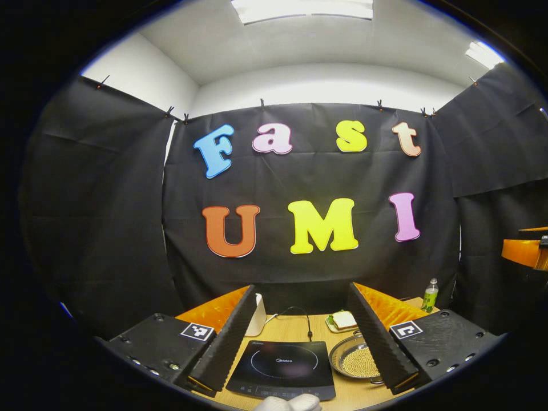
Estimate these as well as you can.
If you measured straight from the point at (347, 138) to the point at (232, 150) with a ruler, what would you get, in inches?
26
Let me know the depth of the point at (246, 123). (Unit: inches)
39
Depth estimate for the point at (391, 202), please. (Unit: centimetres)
80
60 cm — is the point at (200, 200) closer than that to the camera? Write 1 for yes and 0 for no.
0
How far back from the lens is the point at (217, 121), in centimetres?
102
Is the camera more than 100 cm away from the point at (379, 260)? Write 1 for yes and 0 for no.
0
